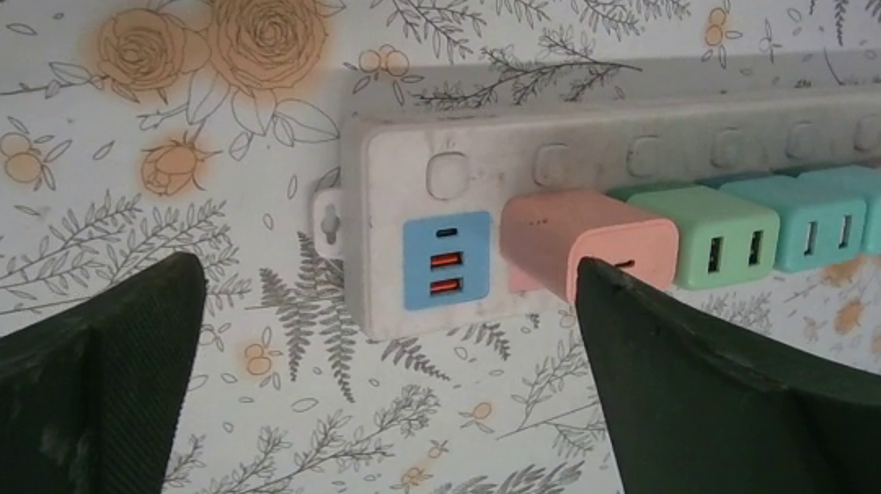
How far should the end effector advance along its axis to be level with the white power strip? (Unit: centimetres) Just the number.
8.7
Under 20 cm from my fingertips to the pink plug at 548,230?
Yes.
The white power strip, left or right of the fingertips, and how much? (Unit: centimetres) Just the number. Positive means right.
8.7
